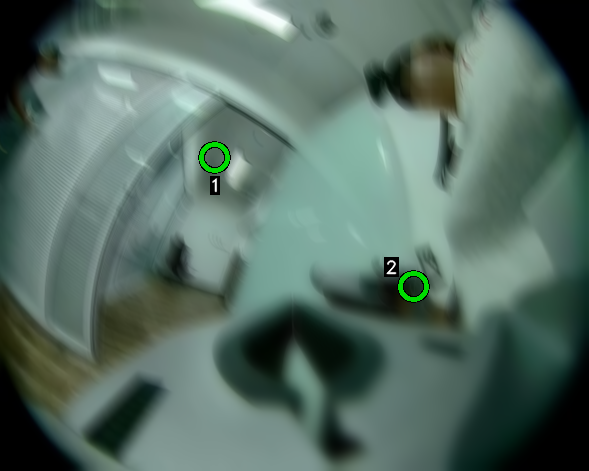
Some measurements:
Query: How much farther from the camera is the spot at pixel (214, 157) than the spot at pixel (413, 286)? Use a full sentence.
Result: The extra depth of the spot at pixel (214, 157) over the spot at pixel (413, 286) is 3.15 meters.
